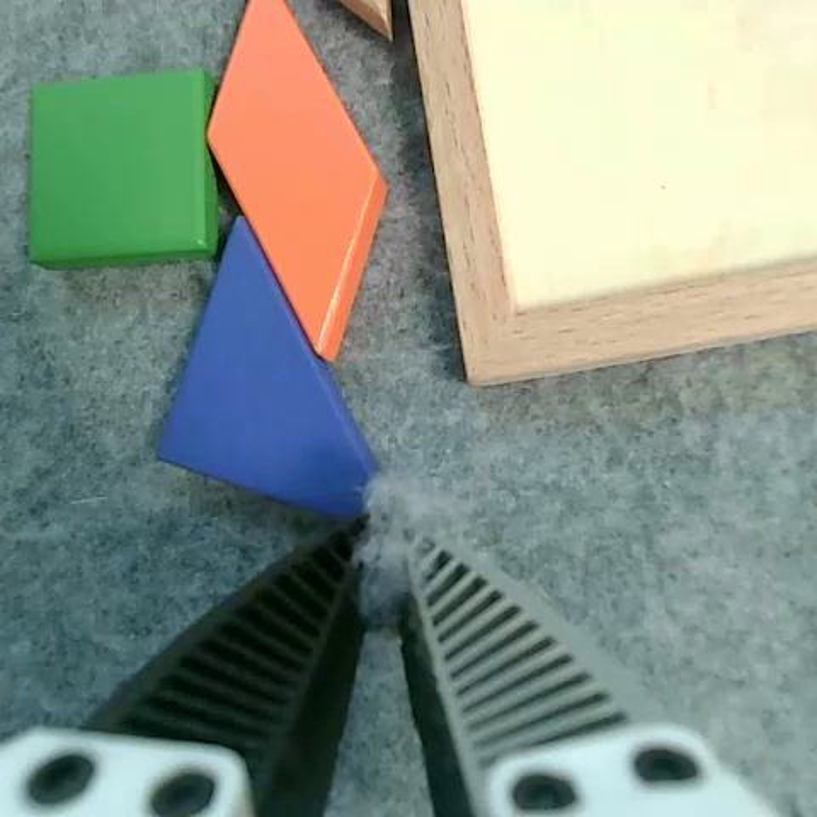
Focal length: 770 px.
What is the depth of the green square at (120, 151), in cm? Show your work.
Real span ≈ 3.6 cm
Endpoints: (118, 77), (124, 263)
Apparent span = √((124 - 118)² + (263 - 77)²) = 186 px
Distance from the camera = focal length · real span / apparent span = 770 · 3.6 / 186 = 14.9 cm
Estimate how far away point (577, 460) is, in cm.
13.3
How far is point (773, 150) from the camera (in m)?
0.131
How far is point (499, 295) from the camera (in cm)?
13.0
